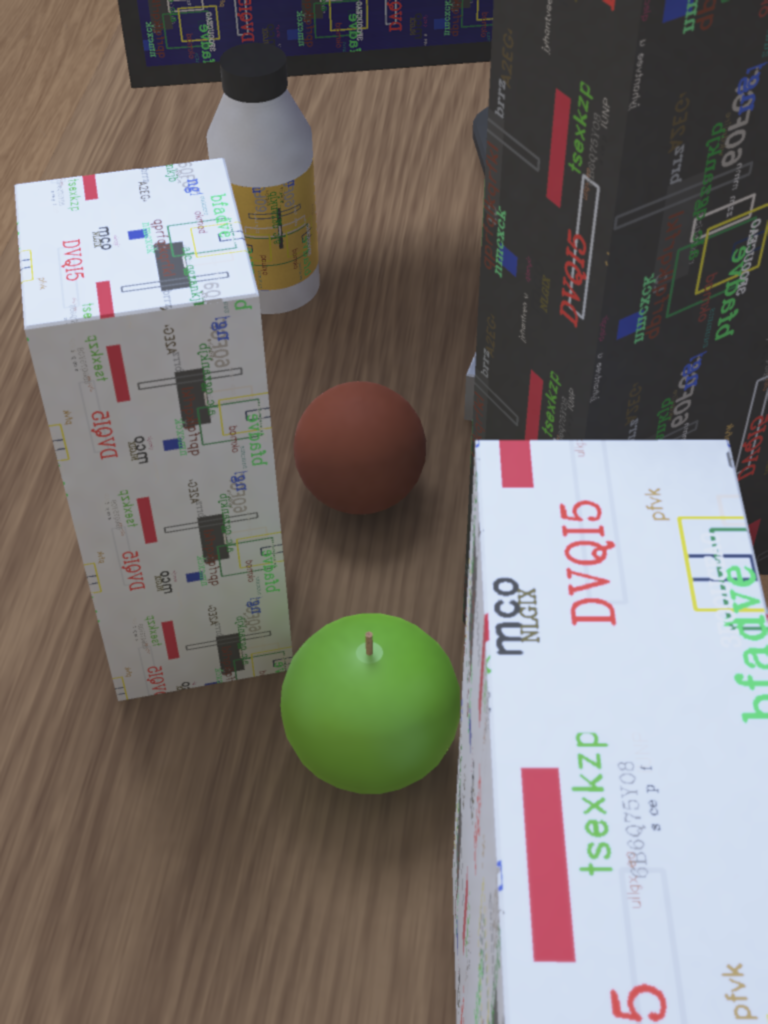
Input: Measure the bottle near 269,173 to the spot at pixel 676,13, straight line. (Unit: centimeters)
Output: The distance from the bottle near 269,173 to the spot at pixel 676,13 is 33.9cm.
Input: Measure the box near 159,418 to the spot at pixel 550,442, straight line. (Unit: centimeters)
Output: The distance from the box near 159,418 to the spot at pixel 550,442 is 15.5cm.
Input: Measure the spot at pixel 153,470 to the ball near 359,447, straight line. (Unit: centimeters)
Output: The distance from the spot at pixel 153,470 to the ball near 359,447 is 12.9cm.
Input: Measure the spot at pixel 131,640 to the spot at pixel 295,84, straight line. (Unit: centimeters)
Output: The distance from the spot at pixel 131,640 to the spot at pixel 295,84 is 45.8cm.
